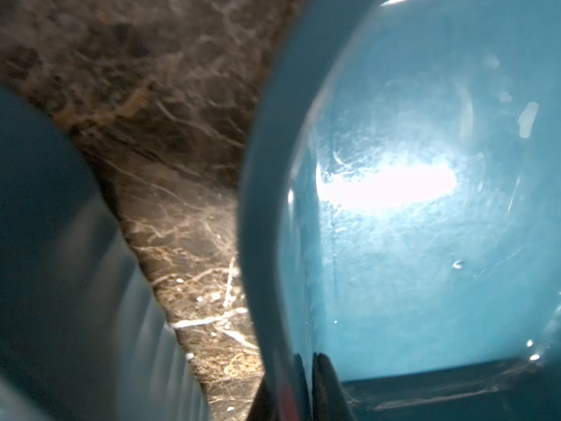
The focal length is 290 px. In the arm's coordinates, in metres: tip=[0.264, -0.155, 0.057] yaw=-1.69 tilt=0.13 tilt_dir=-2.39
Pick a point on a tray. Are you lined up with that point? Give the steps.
Tray: pixel (389, 245)
Going straight down, the gripper lands at: (289, 283)
Error right in the picture: about 0.042 m
Error up in the picture: about 0.016 m
Picture right, in the arm's axes = (cos(yaw), sin(yaw)) = (cos(-1.69), sin(-1.69)) = (-0.119, -0.993)
Picture up, in the arm's axes = (-sin(yaw), cos(yaw)) = (0.993, -0.119)
Move = error right * picture right + error up * picture up = 0.042 * (-0.119, -0.993) + 0.016 * (0.993, -0.119) = (0.011, -0.044) m
New position = tip + move = (0.264, -0.155) + (0.011, -0.044) = (0.275, -0.199) m
Distance to move = sqrt(0.011^2 + (-0.044)^2) = 0.045 m
Lined up (within 0.02 m)? 0.045 >= 0.02, so no
